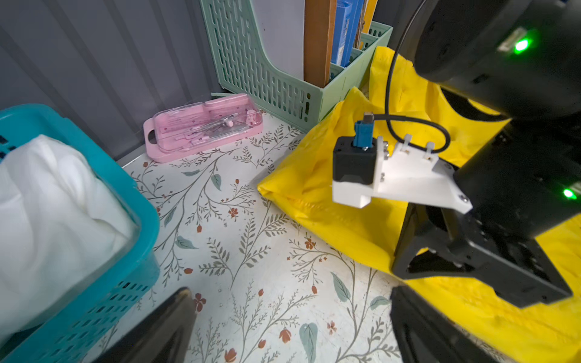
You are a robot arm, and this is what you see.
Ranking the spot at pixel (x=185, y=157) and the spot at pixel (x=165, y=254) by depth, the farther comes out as the spot at pixel (x=185, y=157).
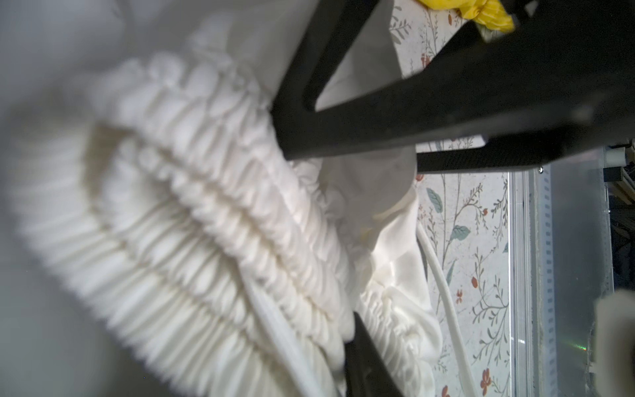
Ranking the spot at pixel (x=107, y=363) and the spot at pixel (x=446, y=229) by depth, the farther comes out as the spot at pixel (x=446, y=229).
